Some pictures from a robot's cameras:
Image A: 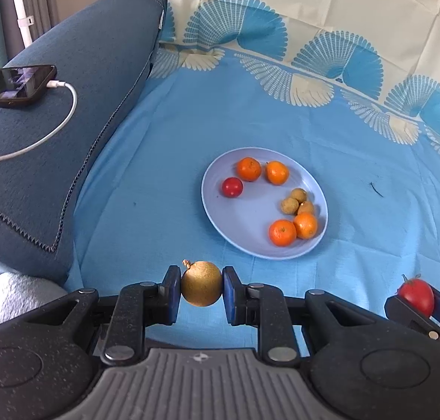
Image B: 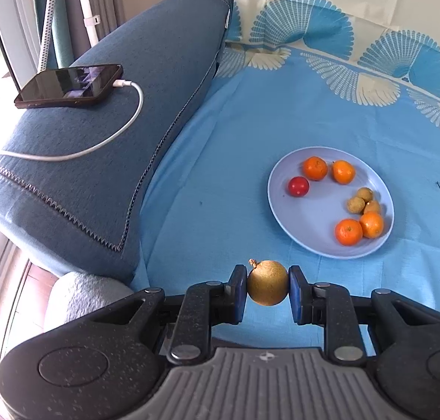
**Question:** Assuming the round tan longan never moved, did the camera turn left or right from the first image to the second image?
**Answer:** left

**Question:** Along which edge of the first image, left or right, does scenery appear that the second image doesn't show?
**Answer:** right

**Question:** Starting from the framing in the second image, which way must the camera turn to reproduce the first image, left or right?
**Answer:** right

